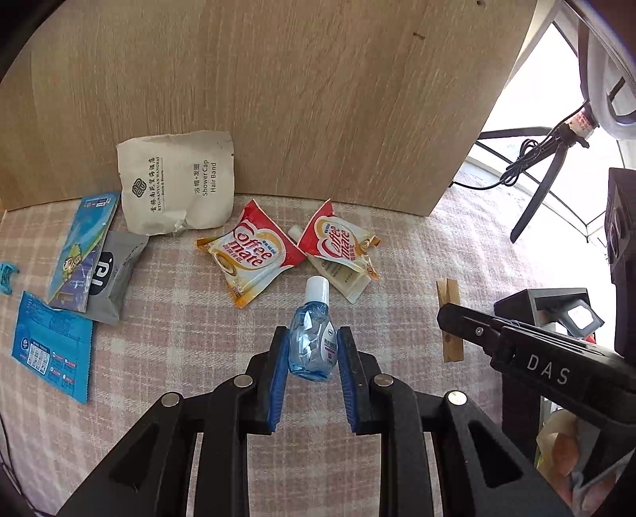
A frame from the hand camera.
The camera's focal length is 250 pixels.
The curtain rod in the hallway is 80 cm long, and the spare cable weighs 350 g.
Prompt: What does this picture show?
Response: A black gripper with blue tips reaches toward a small clear-blue bottle on a checked cloth, with snack packets and other pouches lying around it.

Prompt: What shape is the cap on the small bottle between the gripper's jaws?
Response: The cap is a cylinder.

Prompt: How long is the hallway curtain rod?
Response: 80 cm

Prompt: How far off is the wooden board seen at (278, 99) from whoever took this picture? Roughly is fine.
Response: About 13 cm

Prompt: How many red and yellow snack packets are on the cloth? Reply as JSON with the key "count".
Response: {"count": 2}

